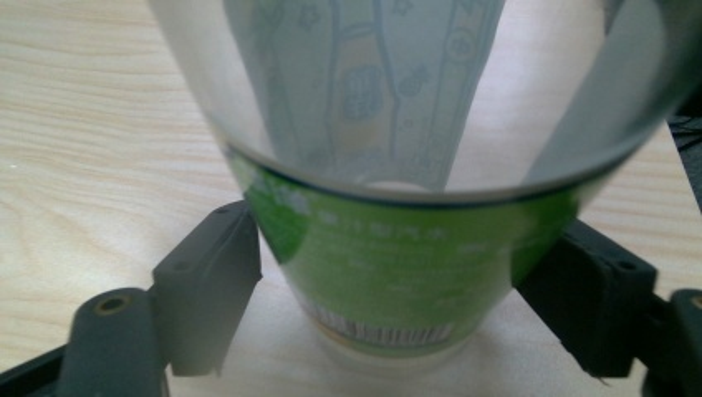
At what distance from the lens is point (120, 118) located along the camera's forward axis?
191mm

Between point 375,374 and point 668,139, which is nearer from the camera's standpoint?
point 375,374

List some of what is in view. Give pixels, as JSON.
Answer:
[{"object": "bottle", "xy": [406, 166]}]

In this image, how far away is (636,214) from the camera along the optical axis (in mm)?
147

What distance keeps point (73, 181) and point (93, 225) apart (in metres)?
0.032

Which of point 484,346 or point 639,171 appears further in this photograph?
point 639,171

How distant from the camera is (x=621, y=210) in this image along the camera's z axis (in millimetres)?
148

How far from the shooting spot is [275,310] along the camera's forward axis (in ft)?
0.428

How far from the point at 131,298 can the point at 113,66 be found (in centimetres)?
21.0

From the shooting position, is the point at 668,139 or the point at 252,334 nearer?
the point at 252,334

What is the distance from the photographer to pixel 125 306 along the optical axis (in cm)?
6.2

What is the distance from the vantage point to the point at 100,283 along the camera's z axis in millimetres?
139

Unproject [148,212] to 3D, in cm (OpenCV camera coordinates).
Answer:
(-8.8, 0.6, 15.6)

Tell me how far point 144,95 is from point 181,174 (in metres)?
0.068

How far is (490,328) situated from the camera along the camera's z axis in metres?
0.123

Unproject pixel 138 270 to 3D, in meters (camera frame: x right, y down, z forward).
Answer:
(-0.084, 0.029, 0.141)

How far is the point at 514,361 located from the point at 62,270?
17.3 cm

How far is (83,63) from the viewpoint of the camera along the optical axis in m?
0.220
